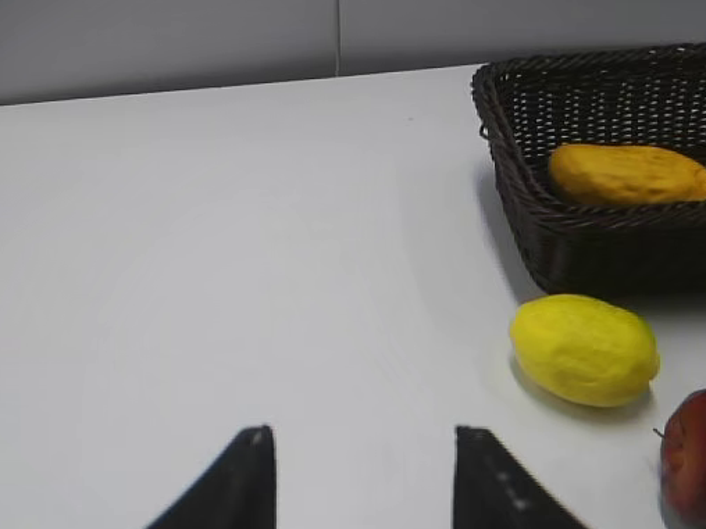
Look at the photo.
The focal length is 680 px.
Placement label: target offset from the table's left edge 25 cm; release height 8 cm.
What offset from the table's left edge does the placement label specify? 25 cm
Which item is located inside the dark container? The elongated orange-yellow item.
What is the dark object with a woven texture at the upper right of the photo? It is a basket.
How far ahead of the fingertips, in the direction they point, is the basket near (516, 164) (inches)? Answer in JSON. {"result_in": 12.4}
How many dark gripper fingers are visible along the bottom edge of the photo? Two gripper fingers are visible.
